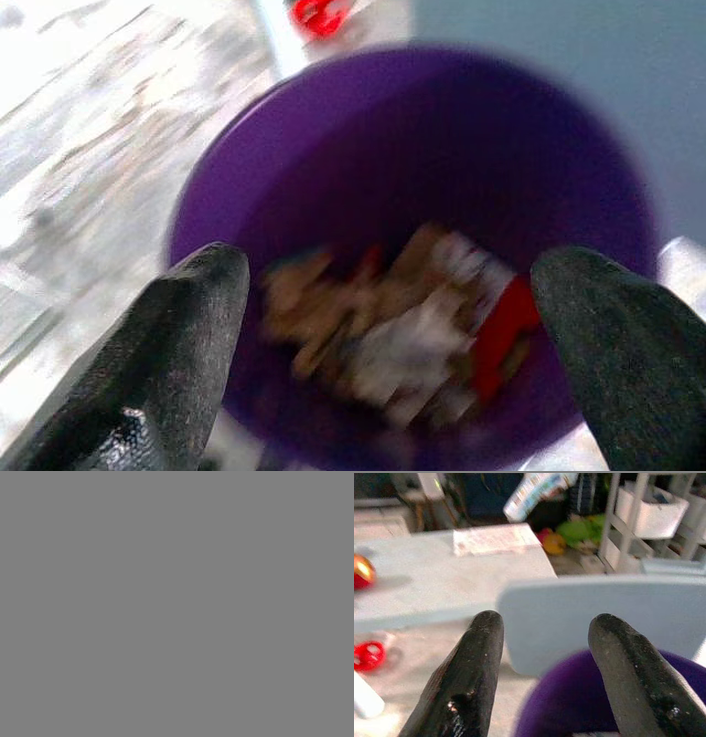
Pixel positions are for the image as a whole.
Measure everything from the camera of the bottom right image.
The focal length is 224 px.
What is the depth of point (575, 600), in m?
0.350
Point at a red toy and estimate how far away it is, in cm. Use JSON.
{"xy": [362, 570], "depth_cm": 58.1}
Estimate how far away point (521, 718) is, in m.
0.236
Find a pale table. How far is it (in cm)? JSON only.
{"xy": [426, 577], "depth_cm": 66.8}
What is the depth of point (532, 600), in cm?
34.8
